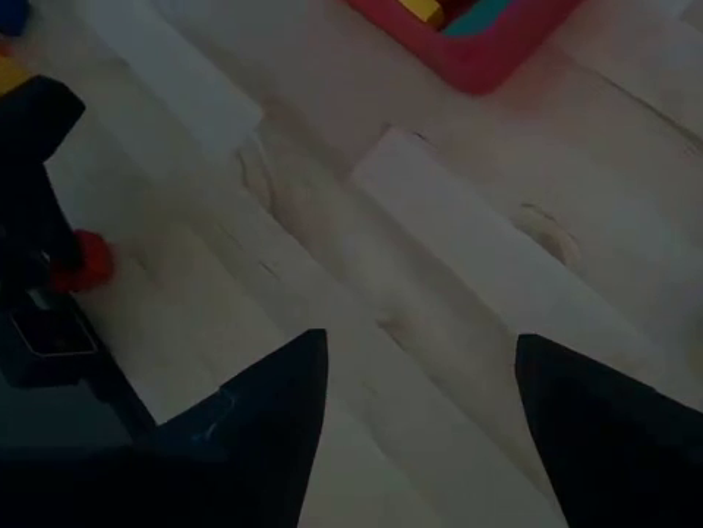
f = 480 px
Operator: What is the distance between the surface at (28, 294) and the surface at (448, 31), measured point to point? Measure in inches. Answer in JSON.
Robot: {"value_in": 13}
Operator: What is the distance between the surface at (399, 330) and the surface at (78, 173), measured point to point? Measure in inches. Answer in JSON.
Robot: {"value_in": 11}
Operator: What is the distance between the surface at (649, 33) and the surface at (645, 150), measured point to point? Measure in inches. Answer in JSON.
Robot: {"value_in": 3}
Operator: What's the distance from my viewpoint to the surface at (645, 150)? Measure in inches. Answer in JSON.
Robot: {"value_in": 9}
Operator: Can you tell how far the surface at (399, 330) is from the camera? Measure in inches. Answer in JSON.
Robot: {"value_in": 10}
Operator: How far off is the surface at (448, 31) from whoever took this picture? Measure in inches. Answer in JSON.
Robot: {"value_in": 11}
